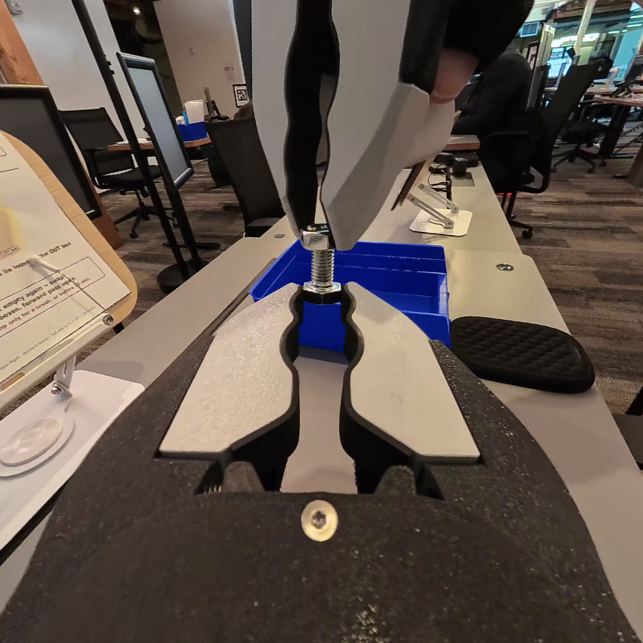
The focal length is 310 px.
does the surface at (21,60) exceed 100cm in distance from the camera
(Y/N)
Y
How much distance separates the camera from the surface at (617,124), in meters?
3.562m
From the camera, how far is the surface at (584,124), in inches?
137.6in
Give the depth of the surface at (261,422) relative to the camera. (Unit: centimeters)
7.0cm
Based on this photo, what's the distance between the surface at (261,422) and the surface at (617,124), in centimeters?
554.6cm
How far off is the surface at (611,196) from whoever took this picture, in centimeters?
287.7cm
